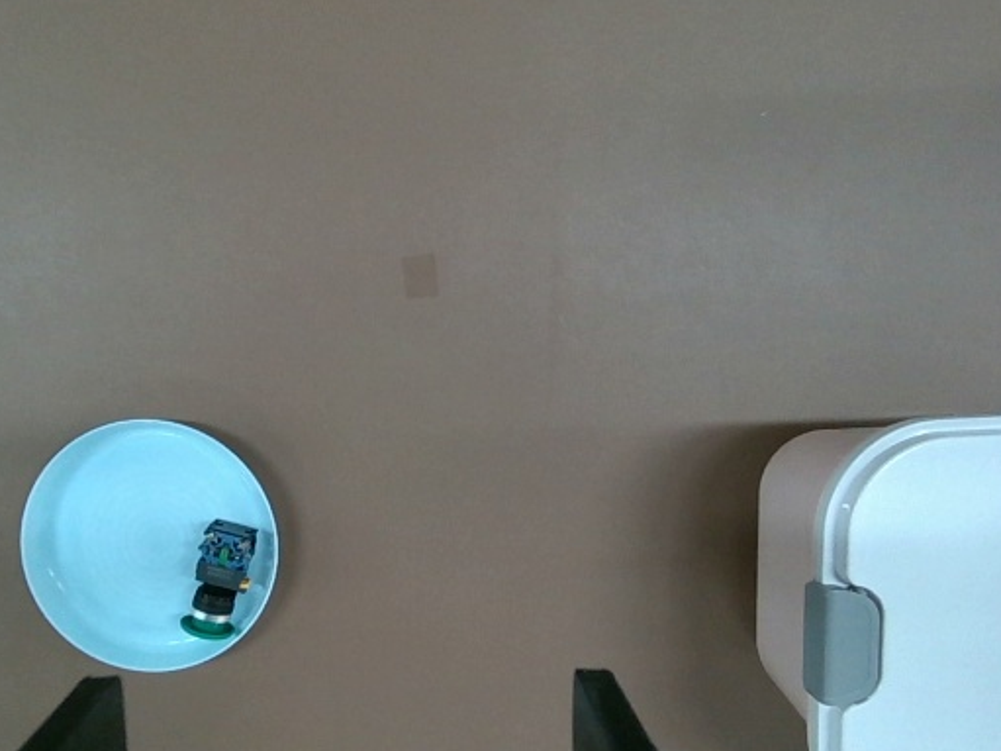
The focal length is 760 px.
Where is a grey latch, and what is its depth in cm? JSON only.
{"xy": [841, 644], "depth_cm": 39.8}
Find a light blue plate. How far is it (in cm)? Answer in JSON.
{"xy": [93, 548], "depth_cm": 55.5}
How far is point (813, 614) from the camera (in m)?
0.41
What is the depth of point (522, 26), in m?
0.52
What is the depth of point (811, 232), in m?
0.53
